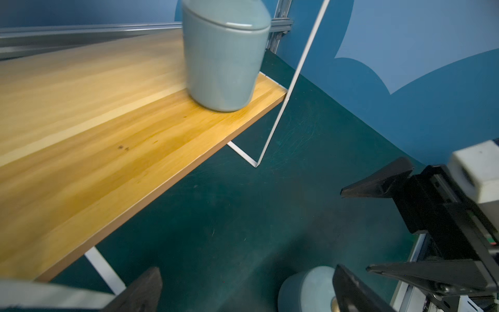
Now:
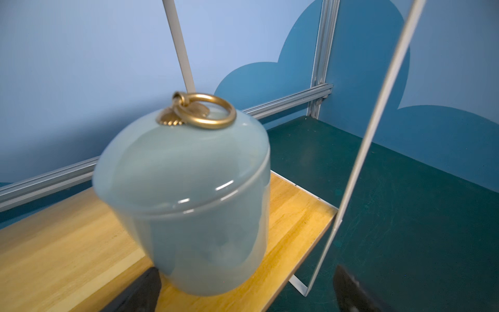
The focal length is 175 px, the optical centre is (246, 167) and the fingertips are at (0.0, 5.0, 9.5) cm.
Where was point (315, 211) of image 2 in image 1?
[276, 89]
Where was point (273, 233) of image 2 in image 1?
[254, 93]
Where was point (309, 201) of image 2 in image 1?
[273, 85]
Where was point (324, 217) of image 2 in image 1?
[280, 93]
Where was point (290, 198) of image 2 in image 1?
[263, 81]
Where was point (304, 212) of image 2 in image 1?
[270, 89]
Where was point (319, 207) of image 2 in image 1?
[278, 88]
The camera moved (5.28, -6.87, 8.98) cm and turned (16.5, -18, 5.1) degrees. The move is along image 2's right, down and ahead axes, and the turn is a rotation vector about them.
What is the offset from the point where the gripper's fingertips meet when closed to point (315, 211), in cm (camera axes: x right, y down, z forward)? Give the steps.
Same point in image 1: (276, 89)
Lens distortion: small, but non-square pixels can throw off triangulation
Depth by eye: about 13.9 cm
Right of the camera: about 5.5 cm
Down from the camera: about 3.3 cm
Offset = (right, down, depth) - fingertips = (5.5, 3.3, 13.9) - (0.0, 5.0, 9.5) = (5.5, -1.7, 4.4) cm
Would the fingertips close on that exact spot? no
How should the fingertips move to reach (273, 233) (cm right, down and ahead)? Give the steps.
Same point in image 1: (254, 93)
Lens distortion: small, but non-square pixels can throw off triangulation
Depth by eye: about 12.8 cm
Right of the camera: about 1.9 cm
Down from the camera: about 4.5 cm
Offset = (right, down, depth) - fingertips = (1.9, 4.5, 12.8) - (0.0, 5.0, 9.5) = (1.9, -0.5, 3.3) cm
Would the fingertips close on that exact spot? no
